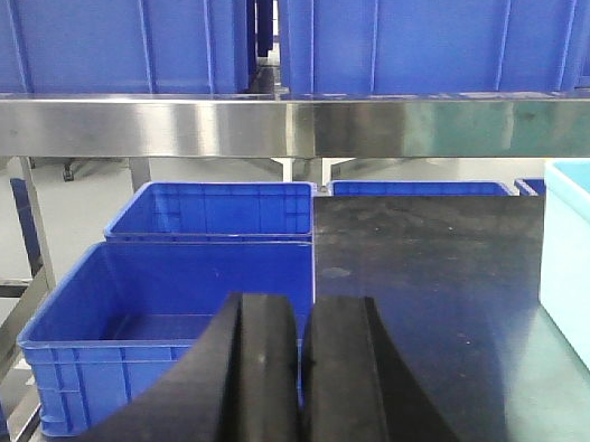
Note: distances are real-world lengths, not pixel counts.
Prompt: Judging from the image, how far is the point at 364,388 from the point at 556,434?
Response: 266 millimeters

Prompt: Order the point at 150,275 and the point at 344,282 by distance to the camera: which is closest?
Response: the point at 344,282

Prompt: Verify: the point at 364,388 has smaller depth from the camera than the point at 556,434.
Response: yes

